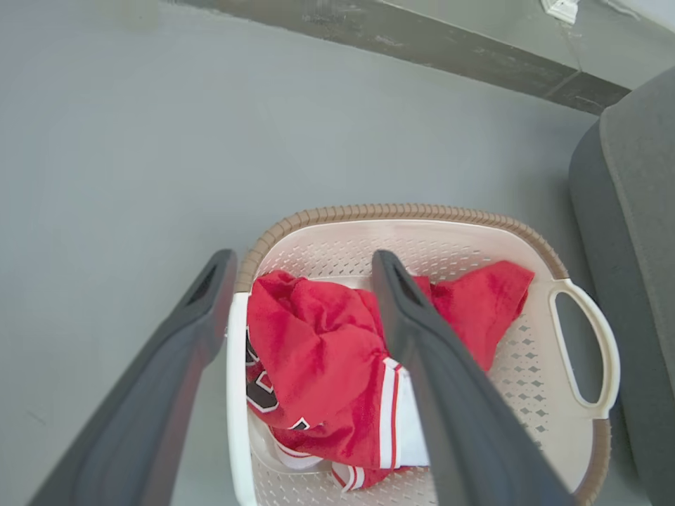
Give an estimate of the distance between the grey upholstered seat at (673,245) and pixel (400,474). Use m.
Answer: ~0.373 m.
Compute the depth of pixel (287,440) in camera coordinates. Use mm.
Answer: ~278 mm.
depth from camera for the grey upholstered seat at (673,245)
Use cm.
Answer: ~39.5 cm.
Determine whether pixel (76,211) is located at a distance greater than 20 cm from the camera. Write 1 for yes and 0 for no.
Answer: 1
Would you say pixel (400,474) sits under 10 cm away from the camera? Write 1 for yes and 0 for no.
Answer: 0
